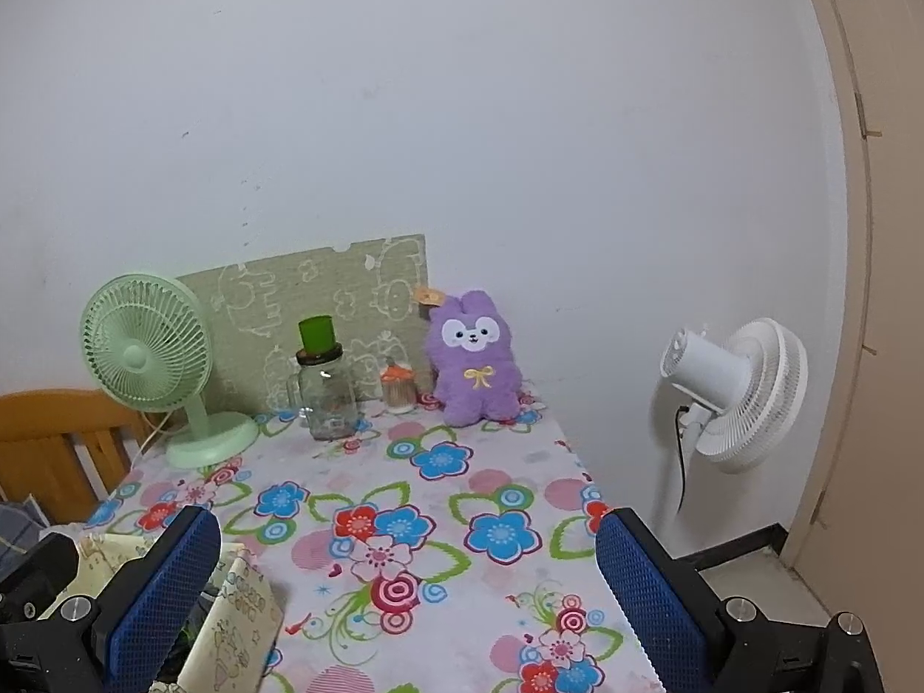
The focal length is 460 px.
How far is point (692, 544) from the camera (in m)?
1.030
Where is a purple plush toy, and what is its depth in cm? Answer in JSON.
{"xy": [469, 337], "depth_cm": 69.5}
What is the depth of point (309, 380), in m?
0.672
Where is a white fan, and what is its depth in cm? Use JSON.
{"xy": [744, 386], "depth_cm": 61.5}
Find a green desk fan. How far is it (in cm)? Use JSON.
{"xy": [145, 333], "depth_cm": 54.4}
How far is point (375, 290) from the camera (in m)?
0.765
